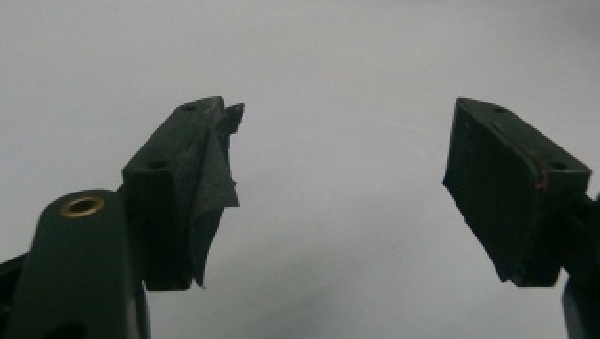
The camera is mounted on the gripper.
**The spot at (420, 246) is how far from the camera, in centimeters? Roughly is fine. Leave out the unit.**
15

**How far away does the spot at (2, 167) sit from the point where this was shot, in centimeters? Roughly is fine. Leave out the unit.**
16

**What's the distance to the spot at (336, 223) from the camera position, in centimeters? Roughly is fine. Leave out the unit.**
15

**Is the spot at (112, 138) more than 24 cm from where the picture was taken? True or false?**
False

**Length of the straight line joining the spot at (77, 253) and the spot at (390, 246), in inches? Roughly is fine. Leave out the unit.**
4

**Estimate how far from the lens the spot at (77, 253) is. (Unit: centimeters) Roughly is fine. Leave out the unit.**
7

